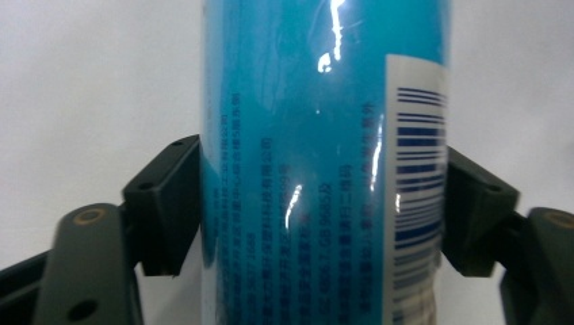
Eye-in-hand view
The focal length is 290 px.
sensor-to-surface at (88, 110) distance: 10.0cm.
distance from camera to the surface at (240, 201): 6.0cm.
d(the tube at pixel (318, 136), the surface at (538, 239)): 5.1cm.
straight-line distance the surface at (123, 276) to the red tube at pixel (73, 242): No red tube in view.
